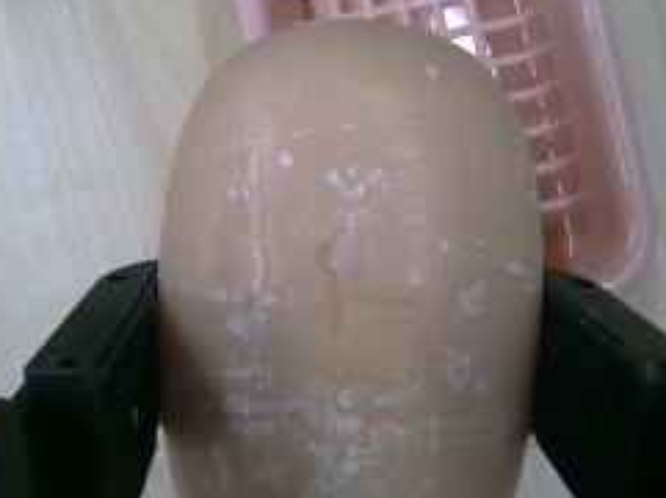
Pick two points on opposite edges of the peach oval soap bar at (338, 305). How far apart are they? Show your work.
True size ≈ 4.9 cm
Edges: (158, 305), (537, 305)
Apparent size = 537 − 158 = 379 px
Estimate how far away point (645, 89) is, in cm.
17.3
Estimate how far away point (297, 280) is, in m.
0.07
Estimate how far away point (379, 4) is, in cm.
15.7
